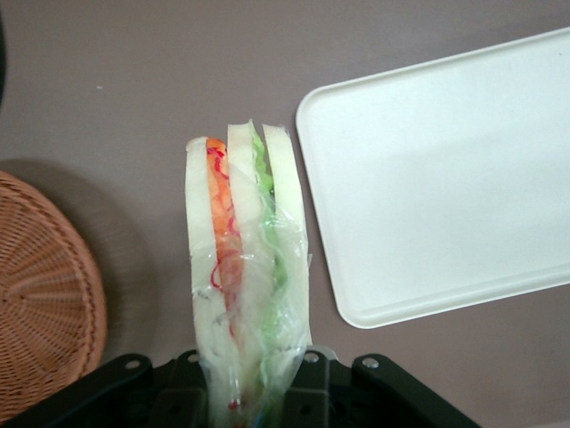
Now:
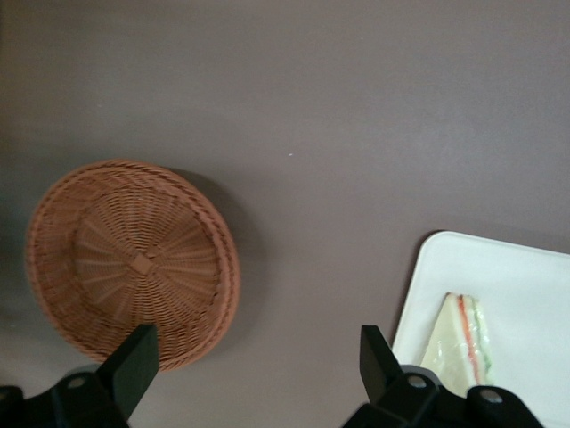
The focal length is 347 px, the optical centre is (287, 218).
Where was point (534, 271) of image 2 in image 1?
[442, 95]
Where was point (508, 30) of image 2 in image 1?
out of view
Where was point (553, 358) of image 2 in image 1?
[517, 190]
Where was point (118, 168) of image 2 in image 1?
out of view
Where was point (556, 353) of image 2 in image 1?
[516, 182]
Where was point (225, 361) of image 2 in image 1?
hidden
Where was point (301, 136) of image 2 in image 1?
[101, 60]
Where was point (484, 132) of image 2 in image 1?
out of view
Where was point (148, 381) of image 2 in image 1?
on the gripper
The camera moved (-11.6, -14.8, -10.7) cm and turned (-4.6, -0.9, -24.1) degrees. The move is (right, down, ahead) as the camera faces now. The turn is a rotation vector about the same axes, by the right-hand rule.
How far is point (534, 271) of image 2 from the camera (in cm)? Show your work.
Same point in image 1: (442, 95)
Lens distortion: small
With the camera's turn undone = (442, 95) rotated by (4.6, 0.9, 24.1) degrees = (496, 141)
Disparity in y = 141 − 271 = -130 px
Pixels from centre = 141 − 218 = -77 px
Depth = (focal length × move down − pixels from centre × move ahead) / disparity = (347 × (-14.8) − (-77) × (-10.7)) / (-130) = (-5135.6 − 823.9) / (-130) = -5959.5 / (-130) = 45.8 cm
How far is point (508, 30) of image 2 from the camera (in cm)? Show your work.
Same point in image 1: out of view, so can't triangulate
Depth by eye ≈ 40.4 cm
